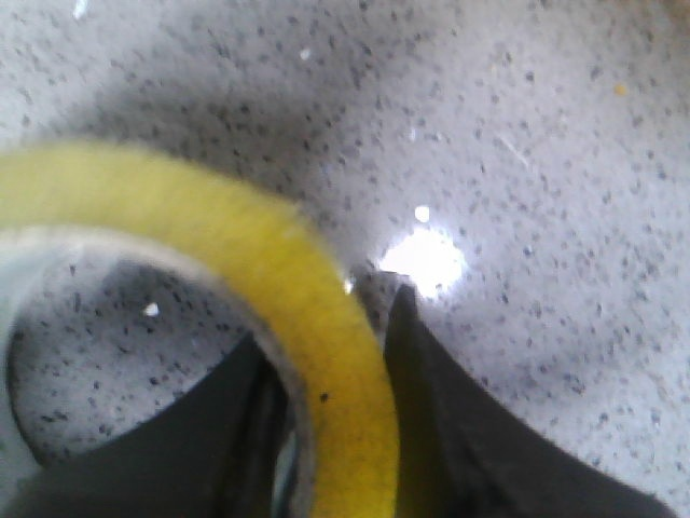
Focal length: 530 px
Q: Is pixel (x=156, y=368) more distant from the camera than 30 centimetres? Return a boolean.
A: False
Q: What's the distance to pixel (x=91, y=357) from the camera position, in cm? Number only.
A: 13.7
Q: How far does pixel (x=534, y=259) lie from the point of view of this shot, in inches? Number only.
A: 5.5
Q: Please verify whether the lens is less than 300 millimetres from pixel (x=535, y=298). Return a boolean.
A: True
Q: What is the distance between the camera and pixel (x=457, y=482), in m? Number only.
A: 0.066
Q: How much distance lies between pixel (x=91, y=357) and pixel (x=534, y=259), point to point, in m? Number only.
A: 0.118
